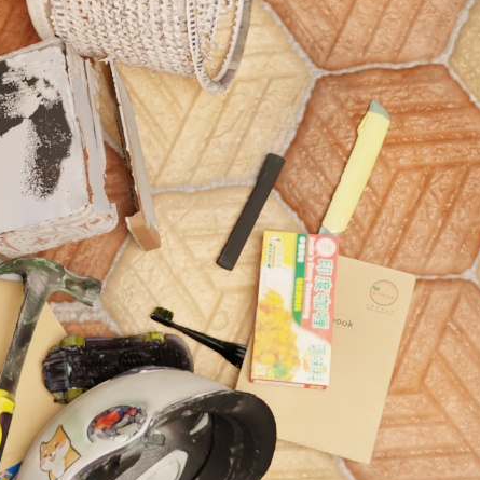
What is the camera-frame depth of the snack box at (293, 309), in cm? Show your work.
Opposite edges: (305, 234), (290, 385)
True size parallel to the image plane: about 15.3 cm
Apparent size = sqrt((305 - 290)^2 + (385 - 234)^2) = 152 px
Focal length: about 990 px
Depth = focal length * true size / apparent size = 990 * 15.3 / 152 = 99.7 cm
